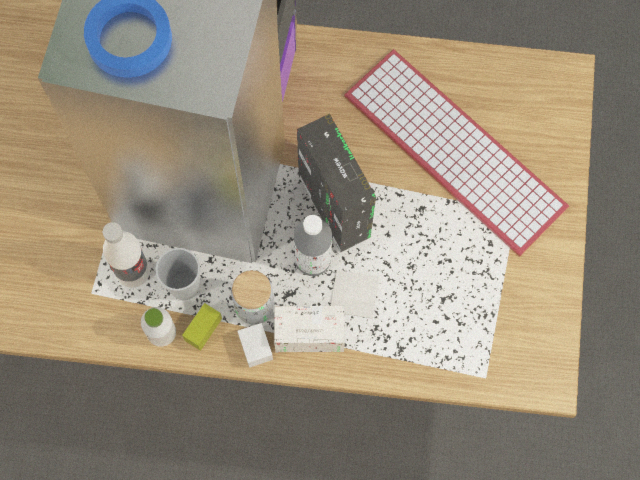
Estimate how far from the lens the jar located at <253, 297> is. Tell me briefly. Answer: Looks like 2.06 metres.
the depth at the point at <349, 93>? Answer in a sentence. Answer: That's 2.28 metres.
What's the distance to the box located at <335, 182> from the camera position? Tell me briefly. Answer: Roughly 2.01 metres from the viewpoint.
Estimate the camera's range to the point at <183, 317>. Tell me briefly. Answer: 2.17 metres from the camera.
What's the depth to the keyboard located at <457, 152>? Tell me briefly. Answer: 2.24 metres from the camera.
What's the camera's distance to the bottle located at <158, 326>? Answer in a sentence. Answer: The bottle located at <158, 326> sits about 2.06 metres away.
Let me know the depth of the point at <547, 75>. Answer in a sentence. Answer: It's about 2.31 metres away.
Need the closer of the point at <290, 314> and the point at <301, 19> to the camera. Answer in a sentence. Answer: The point at <290, 314> is the nearer one.
